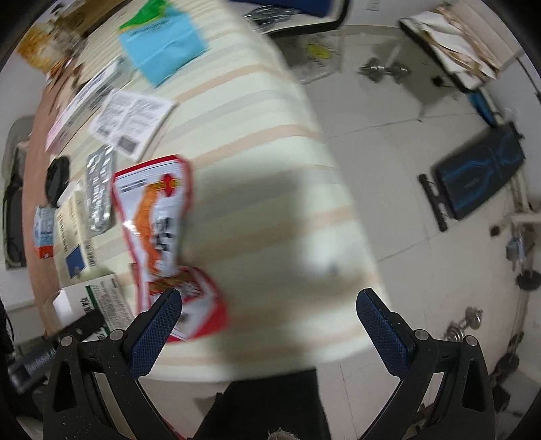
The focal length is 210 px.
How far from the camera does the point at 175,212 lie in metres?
0.17

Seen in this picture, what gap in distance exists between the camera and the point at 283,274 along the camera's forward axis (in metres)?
0.16

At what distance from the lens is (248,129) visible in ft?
0.53

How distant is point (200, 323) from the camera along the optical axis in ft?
0.55

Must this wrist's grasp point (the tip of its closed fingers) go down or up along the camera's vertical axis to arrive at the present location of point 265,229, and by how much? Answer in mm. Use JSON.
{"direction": "up", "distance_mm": 37}

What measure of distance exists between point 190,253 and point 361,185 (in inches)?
33.51

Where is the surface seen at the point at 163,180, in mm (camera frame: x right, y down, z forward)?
(-94, -44, 165)

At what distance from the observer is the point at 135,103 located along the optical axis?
0.17 meters

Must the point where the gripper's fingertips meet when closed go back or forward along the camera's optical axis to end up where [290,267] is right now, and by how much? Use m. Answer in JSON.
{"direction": "forward", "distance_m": 0.030}

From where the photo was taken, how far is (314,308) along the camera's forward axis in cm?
15.7

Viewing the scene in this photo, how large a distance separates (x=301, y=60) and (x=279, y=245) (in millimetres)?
1100

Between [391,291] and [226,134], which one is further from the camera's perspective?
[391,291]

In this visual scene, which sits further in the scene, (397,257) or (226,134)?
(397,257)

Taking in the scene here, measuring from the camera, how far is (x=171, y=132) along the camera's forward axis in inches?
6.74

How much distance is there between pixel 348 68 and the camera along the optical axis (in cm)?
83.7

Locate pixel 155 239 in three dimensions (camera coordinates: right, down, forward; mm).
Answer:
(-103, 8, 170)

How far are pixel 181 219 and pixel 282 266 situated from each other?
0.09m

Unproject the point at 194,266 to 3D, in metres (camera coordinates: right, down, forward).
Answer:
(-0.064, 0.031, 0.170)

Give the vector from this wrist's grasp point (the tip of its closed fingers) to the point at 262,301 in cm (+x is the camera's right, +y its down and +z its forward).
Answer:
(-0.6, 2.1, 3.3)

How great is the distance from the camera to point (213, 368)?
169mm

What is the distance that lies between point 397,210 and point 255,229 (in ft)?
2.92

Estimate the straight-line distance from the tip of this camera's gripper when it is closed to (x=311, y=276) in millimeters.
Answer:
42

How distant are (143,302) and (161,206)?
0.322ft

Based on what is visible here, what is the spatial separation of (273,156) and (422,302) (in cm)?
107.9

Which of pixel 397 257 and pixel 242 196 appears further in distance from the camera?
pixel 397 257
